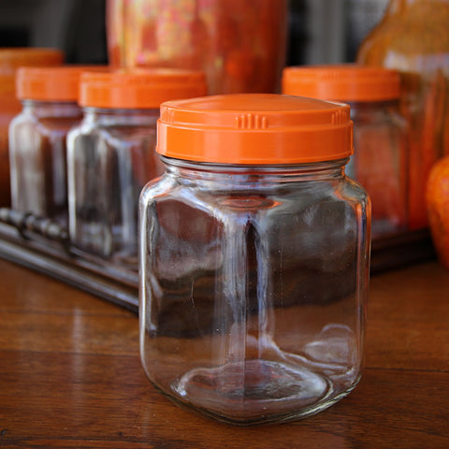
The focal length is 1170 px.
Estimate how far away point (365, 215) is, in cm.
50.8
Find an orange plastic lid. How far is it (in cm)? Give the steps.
Position in the image: (255, 129)
Edge pixels: (158, 129), (351, 131)
Size in pixels = sqrt((351 - 158)^2 + (131 - 129)^2) = 193 px
Real size: about 7.6 cm
Depth = focal length * real size / size in pixels = 1170 * 7.6 / 193 = 46.1 cm
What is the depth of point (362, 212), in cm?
50.6
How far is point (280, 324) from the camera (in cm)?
53.0
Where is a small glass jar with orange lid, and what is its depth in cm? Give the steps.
Position in the image: (254, 259)
Edge pixels: (252, 422), (254, 94)
Size in pixels = sqrt((254 - 252)^2 + (422 - 94)^2) = 328 px
Real size: about 14.3 cm
Depth = focal length * real size / size in pixels = 1170 * 14.3 / 328 = 51.0 cm
